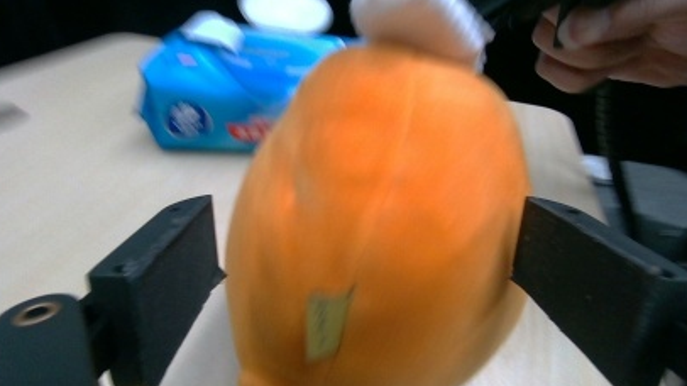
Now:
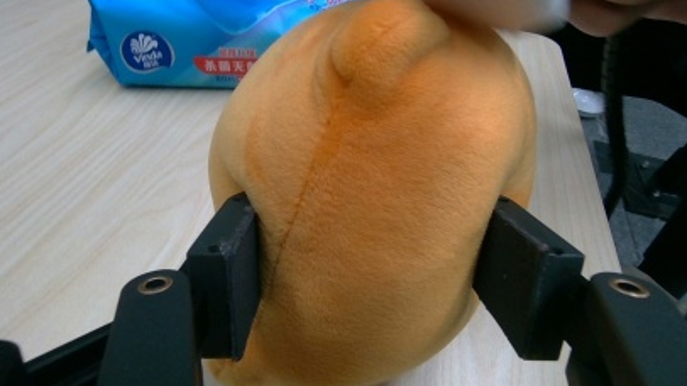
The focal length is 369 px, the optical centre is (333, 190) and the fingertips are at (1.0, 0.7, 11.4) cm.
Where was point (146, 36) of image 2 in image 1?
[188, 107]
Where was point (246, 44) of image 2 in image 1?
[275, 114]
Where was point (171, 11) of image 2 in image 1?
[212, 86]
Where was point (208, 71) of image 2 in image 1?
[240, 137]
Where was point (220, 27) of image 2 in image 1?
[254, 100]
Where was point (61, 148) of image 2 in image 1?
[105, 206]
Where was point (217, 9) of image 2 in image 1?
[252, 84]
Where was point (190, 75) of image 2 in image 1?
[223, 140]
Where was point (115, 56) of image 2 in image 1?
[160, 124]
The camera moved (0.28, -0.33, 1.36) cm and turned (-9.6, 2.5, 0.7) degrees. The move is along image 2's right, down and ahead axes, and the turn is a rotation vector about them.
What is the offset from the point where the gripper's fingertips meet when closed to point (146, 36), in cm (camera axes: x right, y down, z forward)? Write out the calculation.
Match in image 1: (188, 107)
Lens distortion: small, but the point shifts too little to triangulate reliably
Depth ≈ 24.2 cm
Right of the camera ≈ -12.4 cm
Down from the camera ≈ -10.2 cm
Offset = (right, down, depth) - fingertips = (-12.4, -10.2, 24.2) - (1.0, 0.7, 11.4) = (-13.4, -10.9, 12.8) cm
Between the fingers? no
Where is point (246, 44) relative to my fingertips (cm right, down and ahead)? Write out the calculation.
Match in image 1: (275, 114)
Lens distortion: small
Corrected for the turn = (275, 114) rotated by (9.6, -2.5, -0.7) degrees = (254, 47)
Shift in x = 254 - 246 = 8 px, too small to triangulate
Depth ≈ 24.8 cm
Right of the camera = (x - centre x) × depth / focal length = (246 - 333) × 24.8 / 369 = -5.8 cm
Down from the camera = (y - centre y) × depth / focal length = (44 - 190) × 24.8 / 369 = -9.8 cm
Offset = (right, down, depth) - fingertips = (-5.8, -9.8, 24.8) - (1.0, 0.7, 11.4) = (-6.8, -10.5, 13.4) cm
Between the fingers? no
